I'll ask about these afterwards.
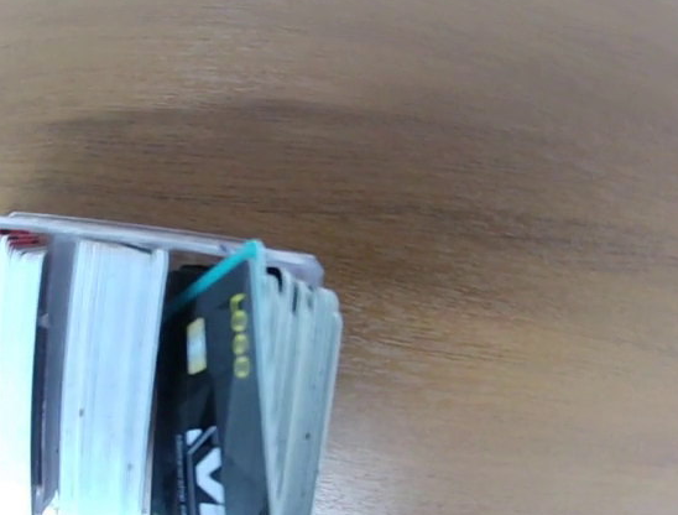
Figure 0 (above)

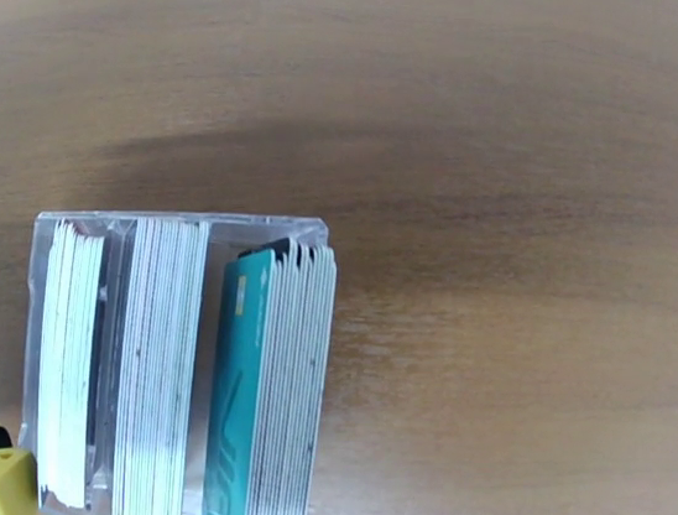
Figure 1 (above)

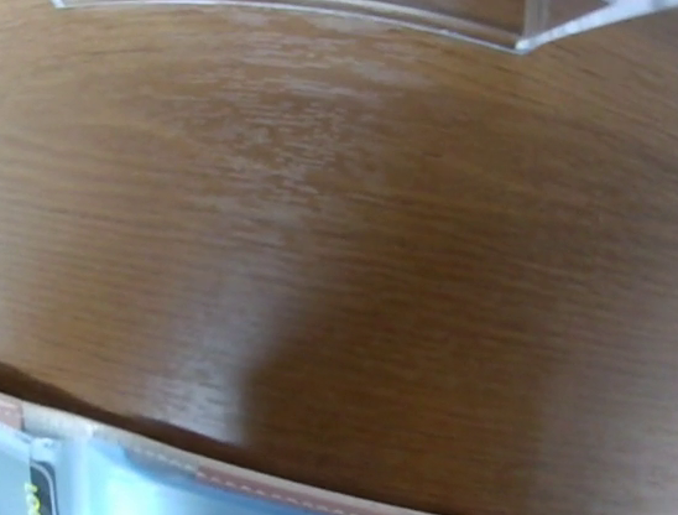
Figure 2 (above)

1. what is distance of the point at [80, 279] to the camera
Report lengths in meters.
0.09 m
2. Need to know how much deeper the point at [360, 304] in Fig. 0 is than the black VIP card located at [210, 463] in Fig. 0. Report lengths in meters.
0.08 m
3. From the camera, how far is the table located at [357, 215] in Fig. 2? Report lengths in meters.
0.09 m
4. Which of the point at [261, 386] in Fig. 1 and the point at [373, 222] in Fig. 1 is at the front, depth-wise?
The point at [261, 386] in Fig. 1
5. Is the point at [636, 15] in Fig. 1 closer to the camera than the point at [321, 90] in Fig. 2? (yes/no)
No
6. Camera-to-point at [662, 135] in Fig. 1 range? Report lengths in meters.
0.21 m
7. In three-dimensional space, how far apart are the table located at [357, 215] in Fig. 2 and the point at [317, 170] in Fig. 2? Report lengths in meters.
0.01 m
